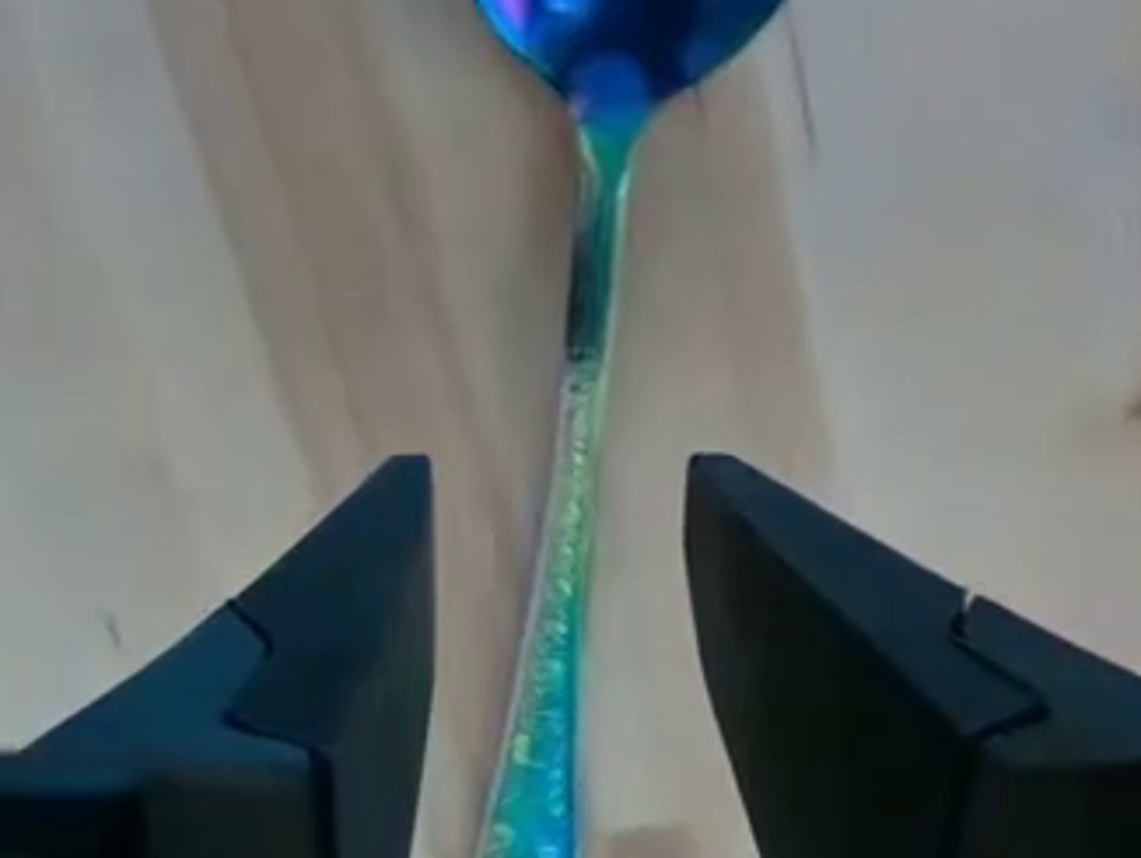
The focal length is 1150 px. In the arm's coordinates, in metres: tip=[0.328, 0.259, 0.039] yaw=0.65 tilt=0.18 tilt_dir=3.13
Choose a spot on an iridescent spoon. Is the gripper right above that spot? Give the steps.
Iridescent spoon: pixel (593, 117)
Where the gripper would land: (605, 382)
Error right in the image ≈ -0.003 m
Error up in the image ≈ 0.035 m
Image right, in the arm's axes = (cos(yaw), sin(yaw)) = (cos(0.65), sin(0.65)) = (0.796, 0.605)
Image up, in the arm's axes = (-sin(yaw), cos(yaw)) = (-0.605, 0.796)
Move = error right × image right + error up × image up = -0.003 × (0.796, 0.605) + 0.035 × (-0.605, 0.796) = (-0.024, 0.026) m
New position = tip + move = (0.328, 0.259) + (-0.024, 0.026) = (0.304, 0.285) m
Distance to move = √((-0.024)² + 0.026²) = 0.035 m
Lined up (within 0.02 m)? 0.035 ≥ 0.02, so no
